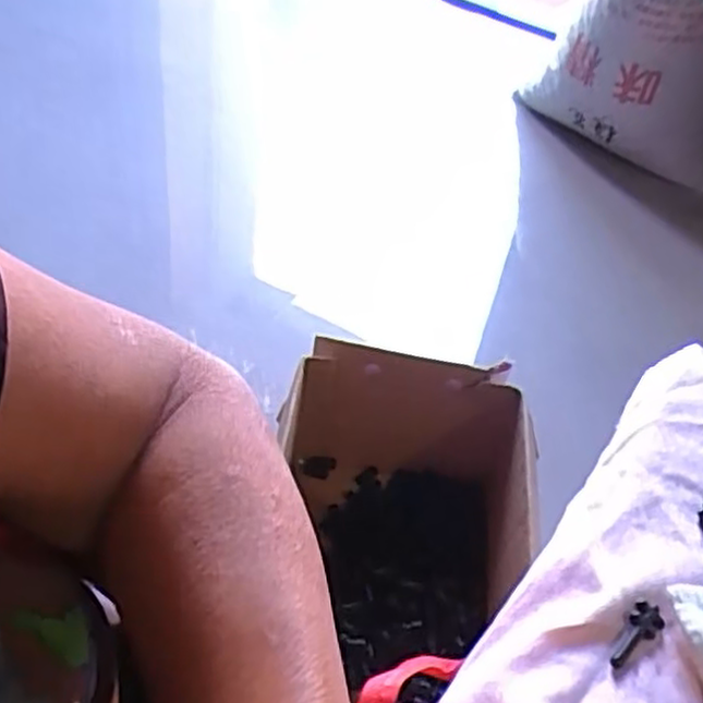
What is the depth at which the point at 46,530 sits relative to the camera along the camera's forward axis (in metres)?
0.288

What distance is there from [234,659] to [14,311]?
0.118 metres

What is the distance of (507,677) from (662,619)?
0.065m

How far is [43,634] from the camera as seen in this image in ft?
0.884

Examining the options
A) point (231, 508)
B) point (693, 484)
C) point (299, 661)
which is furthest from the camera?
point (693, 484)

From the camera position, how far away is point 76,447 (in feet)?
0.800

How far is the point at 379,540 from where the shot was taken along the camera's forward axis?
85.8 centimetres

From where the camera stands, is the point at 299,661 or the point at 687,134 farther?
the point at 687,134

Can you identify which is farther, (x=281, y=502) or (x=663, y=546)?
(x=663, y=546)

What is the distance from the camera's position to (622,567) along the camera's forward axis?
312 millimetres

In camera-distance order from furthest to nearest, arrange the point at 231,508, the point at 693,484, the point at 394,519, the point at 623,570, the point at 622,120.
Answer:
the point at 622,120 → the point at 394,519 → the point at 693,484 → the point at 623,570 → the point at 231,508

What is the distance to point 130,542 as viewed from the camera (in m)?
0.273

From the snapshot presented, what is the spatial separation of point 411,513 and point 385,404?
0.130 meters

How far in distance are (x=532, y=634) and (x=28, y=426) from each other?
0.643 feet

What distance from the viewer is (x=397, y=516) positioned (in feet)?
2.894

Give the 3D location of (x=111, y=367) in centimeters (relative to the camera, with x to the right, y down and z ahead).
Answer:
(-7.7, 0.5, 25.7)

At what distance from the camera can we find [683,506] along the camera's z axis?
0.335 metres

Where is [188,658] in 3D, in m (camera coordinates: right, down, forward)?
(-0.048, 0.090, 0.238)

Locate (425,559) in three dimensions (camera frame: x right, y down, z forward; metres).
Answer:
(0.078, 0.216, 0.830)

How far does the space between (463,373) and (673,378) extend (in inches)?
17.29

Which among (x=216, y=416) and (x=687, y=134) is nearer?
(x=216, y=416)

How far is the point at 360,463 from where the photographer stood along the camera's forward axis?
913 millimetres

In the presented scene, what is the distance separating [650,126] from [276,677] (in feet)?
4.263
